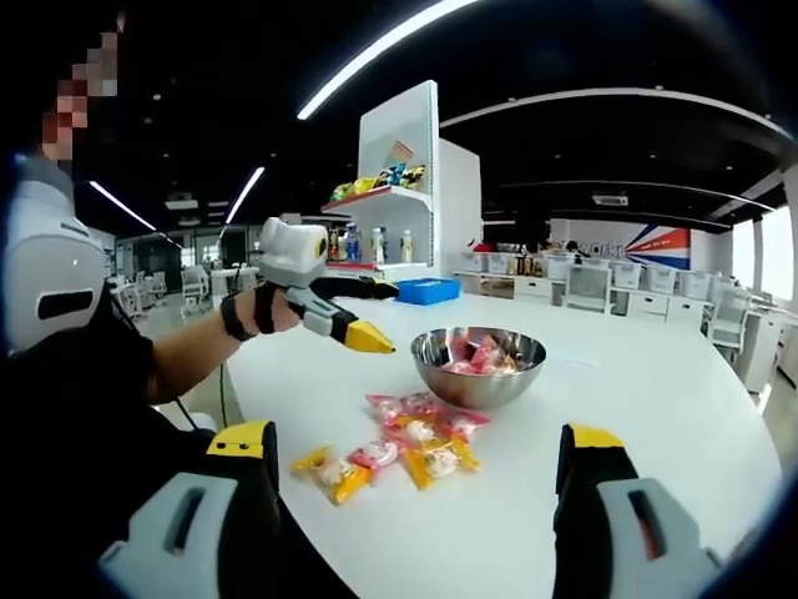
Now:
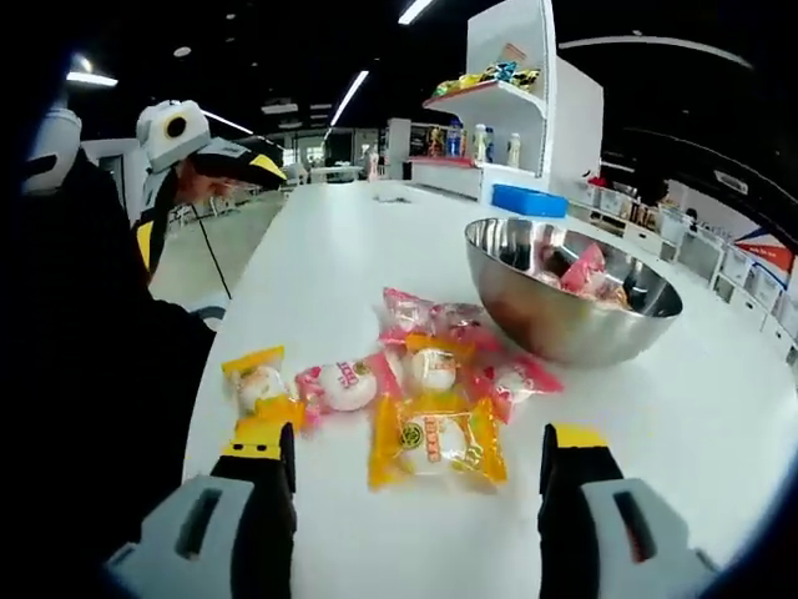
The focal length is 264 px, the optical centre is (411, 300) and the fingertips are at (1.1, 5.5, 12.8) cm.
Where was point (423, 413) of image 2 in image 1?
[428, 450]
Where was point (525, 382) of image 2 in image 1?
[469, 422]
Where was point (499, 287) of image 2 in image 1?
[437, 381]
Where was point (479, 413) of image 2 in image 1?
[454, 442]
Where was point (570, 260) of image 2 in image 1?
[474, 347]
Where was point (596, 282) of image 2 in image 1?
[493, 356]
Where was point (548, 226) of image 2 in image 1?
[455, 329]
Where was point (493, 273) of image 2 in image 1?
[432, 374]
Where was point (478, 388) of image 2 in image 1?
[447, 431]
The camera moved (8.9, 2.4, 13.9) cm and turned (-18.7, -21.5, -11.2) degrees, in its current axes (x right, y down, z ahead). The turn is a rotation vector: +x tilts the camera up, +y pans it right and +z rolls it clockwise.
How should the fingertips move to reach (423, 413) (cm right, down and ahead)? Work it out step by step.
Match in image 1: (428, 450)
Lens distortion: too large to triangulate
Depth by eye ≈ 14.0 cm
Right of the camera ≈ 0.7 cm
Down from the camera ≈ 6.4 cm
From the fingertips = (right, down, depth) - fingertips = (0.7, 6.4, 14.0) - (1.1, 5.5, 12.8) = (-0.4, 0.9, 1.2) cm
Is that point where the fingertips would close? maybe
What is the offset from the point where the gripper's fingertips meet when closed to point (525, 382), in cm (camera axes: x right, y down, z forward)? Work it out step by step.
Match in image 1: (469, 422)
Lens distortion: too large to triangulate
Depth by eye ≈ 15.8 cm
Right of the camera ≈ 7.6 cm
Down from the camera ≈ 5.5 cm
From the fingertips = (right, down, depth) - fingertips = (7.6, 5.5, 15.8) - (1.1, 5.5, 12.8) = (6.5, 0.0, 3.0) cm
Is that point where the fingertips would close? no
